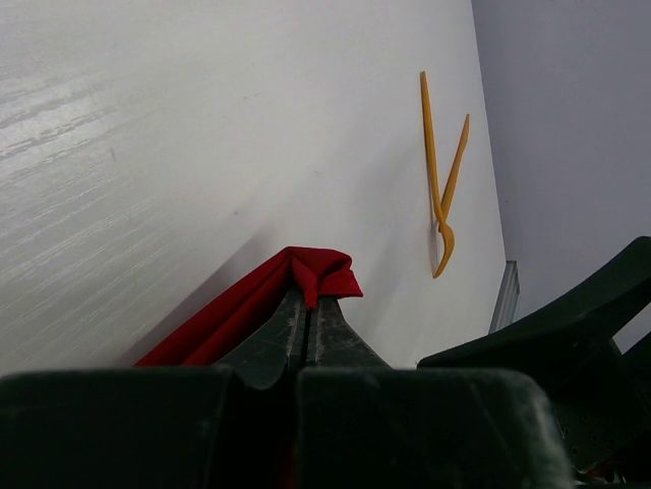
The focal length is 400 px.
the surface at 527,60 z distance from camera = 0.528 m.
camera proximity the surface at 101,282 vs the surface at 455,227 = The surface at 101,282.
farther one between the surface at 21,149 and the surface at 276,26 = The surface at 276,26.
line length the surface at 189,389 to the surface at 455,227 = 0.414 m.
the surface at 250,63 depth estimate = 0.167 m.
